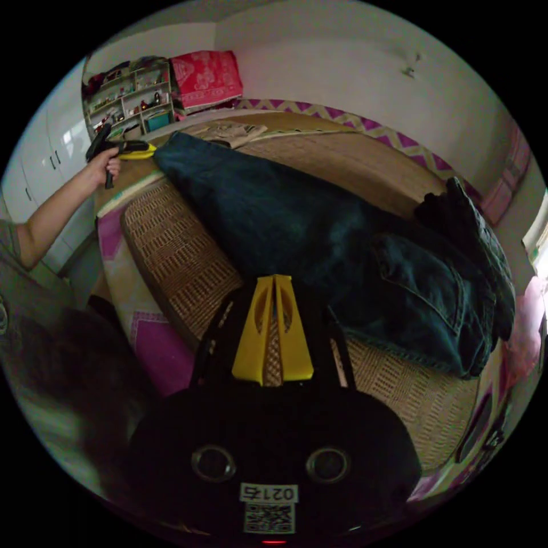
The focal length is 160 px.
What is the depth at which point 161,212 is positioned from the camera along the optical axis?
33.5 cm

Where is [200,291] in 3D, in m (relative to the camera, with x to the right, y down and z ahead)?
(-0.115, 0.023, 0.248)

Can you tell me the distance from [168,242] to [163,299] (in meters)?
0.125

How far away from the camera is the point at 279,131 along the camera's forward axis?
72.8 centimetres

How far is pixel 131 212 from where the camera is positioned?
337mm

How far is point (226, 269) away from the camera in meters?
0.271

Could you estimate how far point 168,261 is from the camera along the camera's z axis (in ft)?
0.885

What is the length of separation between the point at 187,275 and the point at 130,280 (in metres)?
0.138

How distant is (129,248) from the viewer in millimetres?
285

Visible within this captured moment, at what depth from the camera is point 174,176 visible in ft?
1.306

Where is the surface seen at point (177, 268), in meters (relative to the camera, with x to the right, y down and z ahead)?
(-0.169, -0.016, 0.265)

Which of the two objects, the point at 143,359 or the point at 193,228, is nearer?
the point at 143,359

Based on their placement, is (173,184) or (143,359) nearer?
(143,359)

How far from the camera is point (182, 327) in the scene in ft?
0.723

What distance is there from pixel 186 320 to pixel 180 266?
102 millimetres

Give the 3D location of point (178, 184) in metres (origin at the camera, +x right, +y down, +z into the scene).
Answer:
(-0.269, -0.272, 0.381)

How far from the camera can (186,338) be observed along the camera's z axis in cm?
21.5

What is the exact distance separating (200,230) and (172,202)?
15.6 centimetres

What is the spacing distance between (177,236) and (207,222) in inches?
2.77

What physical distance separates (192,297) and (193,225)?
0.168 meters
